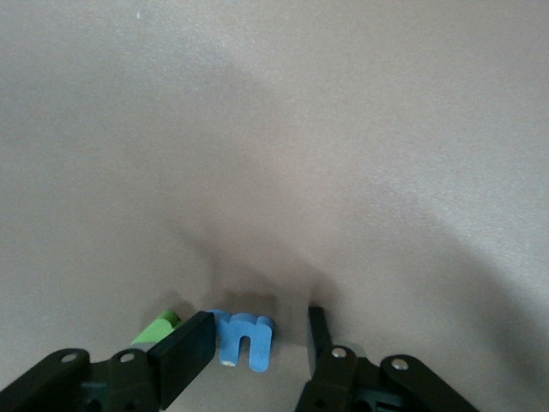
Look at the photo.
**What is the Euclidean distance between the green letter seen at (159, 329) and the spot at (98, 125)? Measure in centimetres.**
About 9.2 cm.

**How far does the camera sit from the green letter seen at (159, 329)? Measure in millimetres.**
Close to 142 mm.

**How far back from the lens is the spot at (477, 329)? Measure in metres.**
Around 0.151 m.

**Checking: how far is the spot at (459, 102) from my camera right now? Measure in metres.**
It's about 0.135 m away.

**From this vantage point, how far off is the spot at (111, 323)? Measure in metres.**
I'd say 0.159 m.

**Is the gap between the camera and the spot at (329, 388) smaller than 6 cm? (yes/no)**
No.

